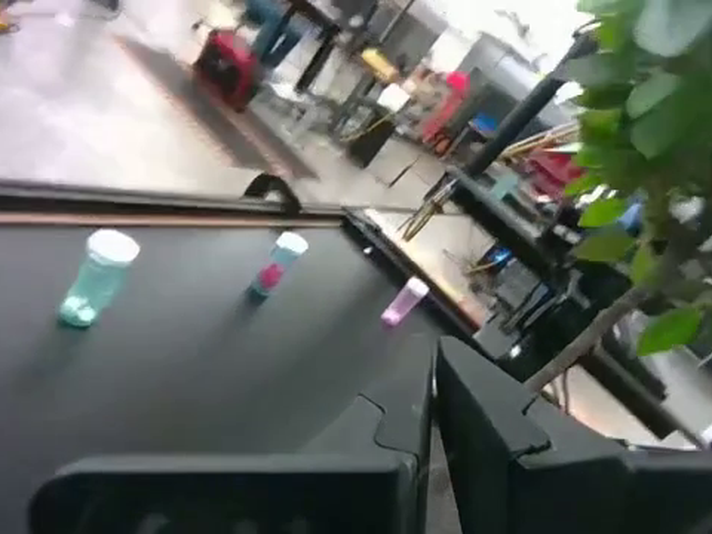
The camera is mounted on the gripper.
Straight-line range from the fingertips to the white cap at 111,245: 0.29 metres.
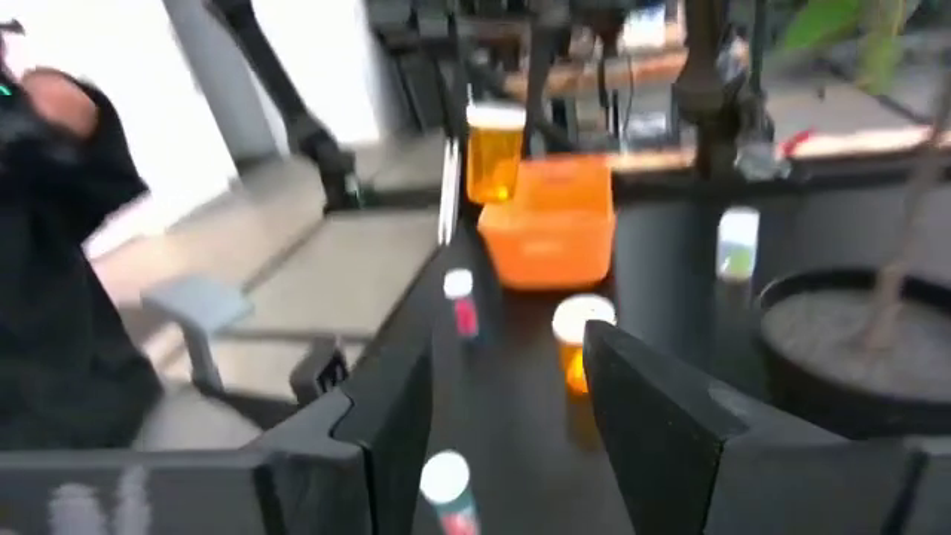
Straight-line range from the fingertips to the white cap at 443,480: 0.18 metres.
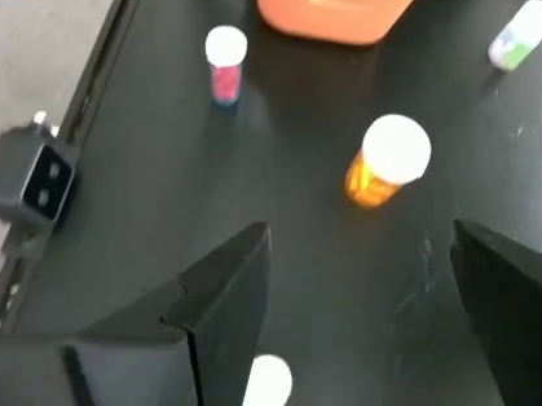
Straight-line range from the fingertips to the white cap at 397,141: 0.17 metres.
